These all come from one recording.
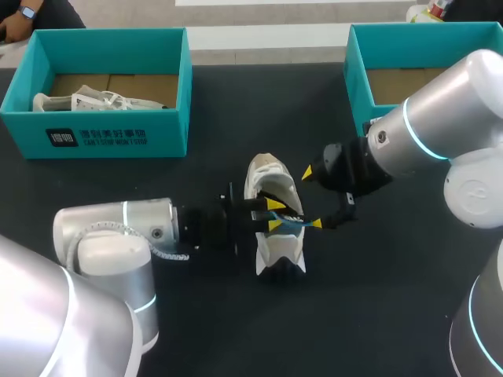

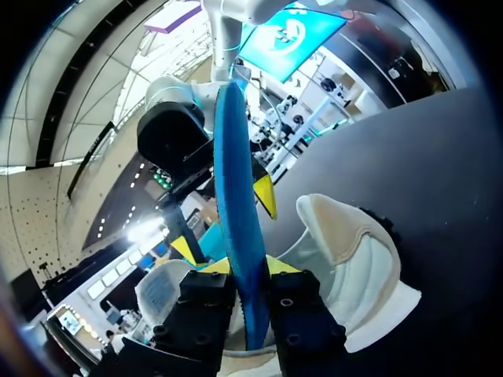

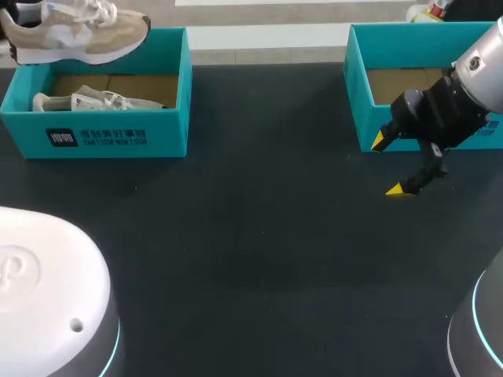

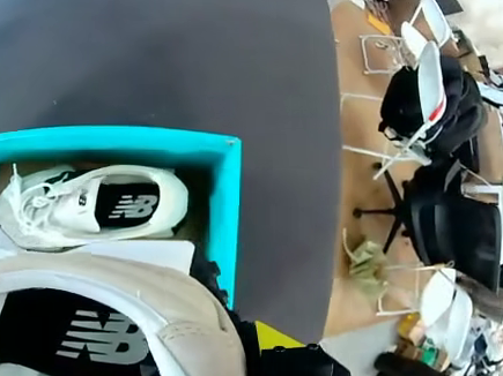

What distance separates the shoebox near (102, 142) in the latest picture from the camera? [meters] 0.21
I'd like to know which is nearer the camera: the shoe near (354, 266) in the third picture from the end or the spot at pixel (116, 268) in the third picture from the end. shoe near (354, 266) in the third picture from the end
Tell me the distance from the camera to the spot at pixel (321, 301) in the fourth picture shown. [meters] 0.40
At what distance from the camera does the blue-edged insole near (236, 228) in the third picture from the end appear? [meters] 0.08
